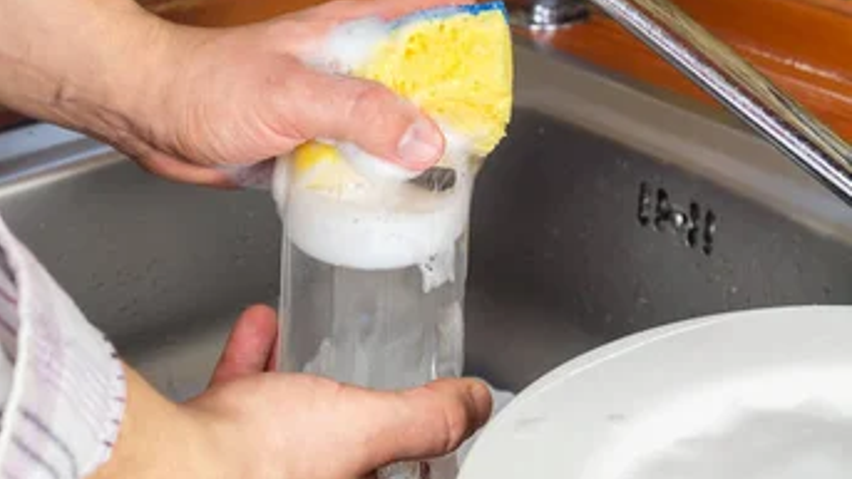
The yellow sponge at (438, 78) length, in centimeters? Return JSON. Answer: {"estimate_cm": 8.7}
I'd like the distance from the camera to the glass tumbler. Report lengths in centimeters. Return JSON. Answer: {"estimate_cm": 93.6}
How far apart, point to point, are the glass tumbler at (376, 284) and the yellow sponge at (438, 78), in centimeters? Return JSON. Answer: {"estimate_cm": 9.6}
